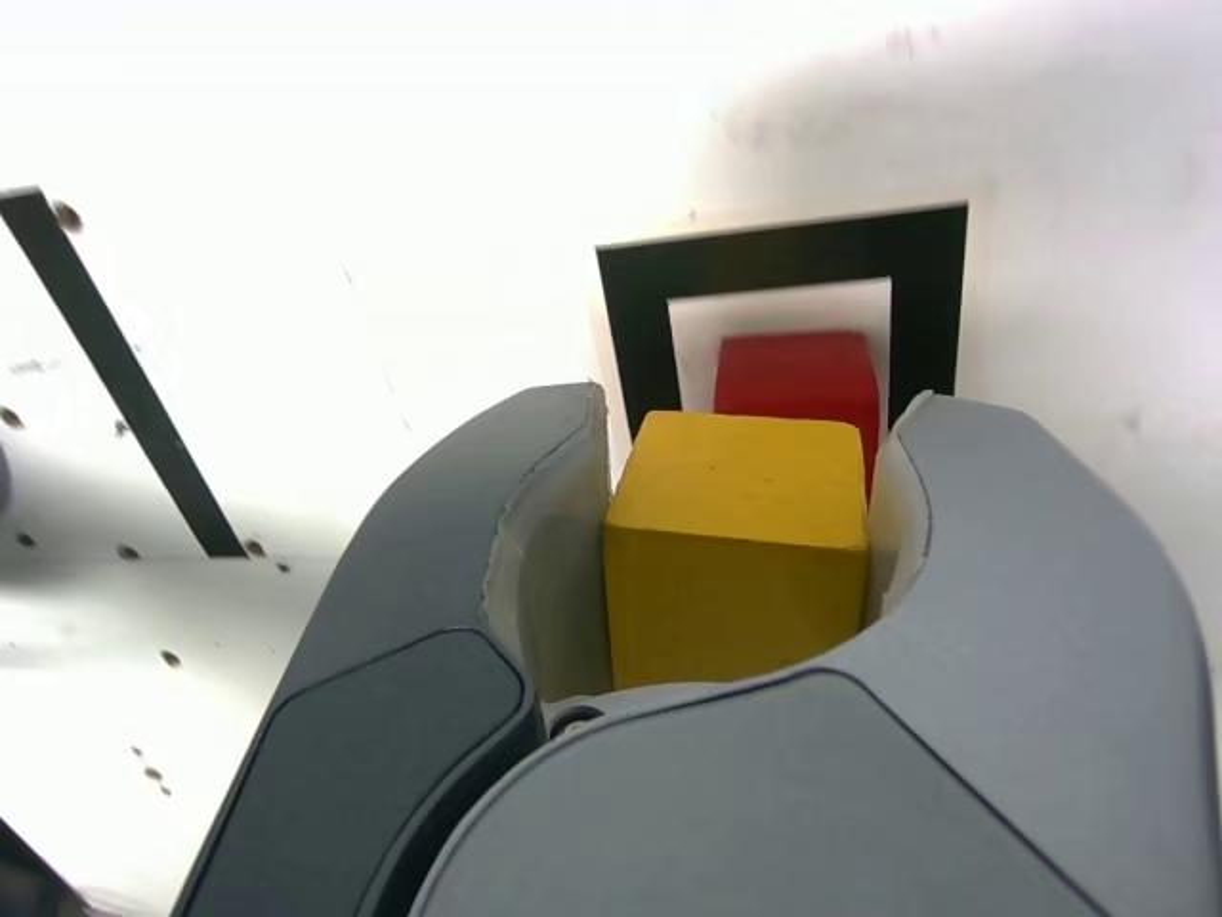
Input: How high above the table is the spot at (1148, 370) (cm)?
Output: 0.0 cm.
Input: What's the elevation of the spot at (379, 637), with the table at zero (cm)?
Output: 15.7 cm.
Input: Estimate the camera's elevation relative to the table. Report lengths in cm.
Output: 20.5 cm.
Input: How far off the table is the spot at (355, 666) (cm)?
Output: 16.1 cm.
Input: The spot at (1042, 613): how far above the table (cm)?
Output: 15.2 cm.
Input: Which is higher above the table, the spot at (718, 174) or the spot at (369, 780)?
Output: The spot at (369, 780).
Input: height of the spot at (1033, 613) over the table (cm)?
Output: 15.2 cm.
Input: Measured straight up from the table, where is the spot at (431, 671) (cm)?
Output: 16.1 cm.
